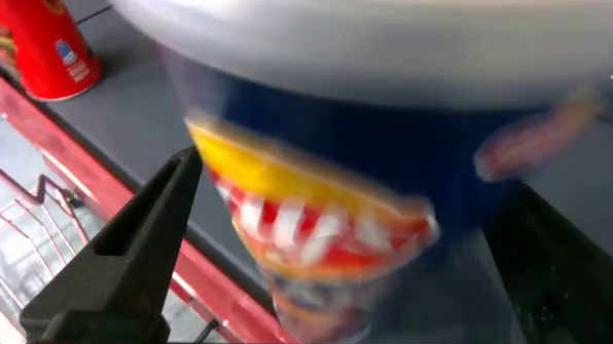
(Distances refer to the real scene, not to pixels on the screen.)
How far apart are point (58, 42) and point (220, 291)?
23.7 cm

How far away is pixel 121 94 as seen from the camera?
0.30 metres

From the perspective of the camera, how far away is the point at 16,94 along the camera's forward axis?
12.16 inches

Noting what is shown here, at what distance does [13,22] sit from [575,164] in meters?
0.44

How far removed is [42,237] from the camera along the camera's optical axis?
117.3cm

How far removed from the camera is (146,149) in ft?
0.88

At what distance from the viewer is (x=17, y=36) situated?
249mm

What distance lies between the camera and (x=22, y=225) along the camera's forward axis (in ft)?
3.91

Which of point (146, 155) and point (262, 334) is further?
point (146, 155)

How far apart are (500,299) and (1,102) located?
460mm

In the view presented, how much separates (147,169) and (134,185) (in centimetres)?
1.5

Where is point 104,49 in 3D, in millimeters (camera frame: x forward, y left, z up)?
(341, 204, 124)

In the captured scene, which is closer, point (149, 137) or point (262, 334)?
point (262, 334)

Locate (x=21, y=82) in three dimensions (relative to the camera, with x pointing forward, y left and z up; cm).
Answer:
(28.7, 24.3, 7.6)

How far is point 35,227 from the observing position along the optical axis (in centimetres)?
118.6

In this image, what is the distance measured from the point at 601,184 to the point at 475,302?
15.5cm

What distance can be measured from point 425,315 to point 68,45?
1.109ft

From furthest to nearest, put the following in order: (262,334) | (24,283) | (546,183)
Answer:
(24,283) → (546,183) → (262,334)

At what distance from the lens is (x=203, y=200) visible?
0.794 feet

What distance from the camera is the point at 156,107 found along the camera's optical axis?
0.30 meters

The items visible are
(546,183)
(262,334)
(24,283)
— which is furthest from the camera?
(24,283)

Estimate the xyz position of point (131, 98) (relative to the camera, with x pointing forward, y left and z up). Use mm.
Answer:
(303, 157, 66)
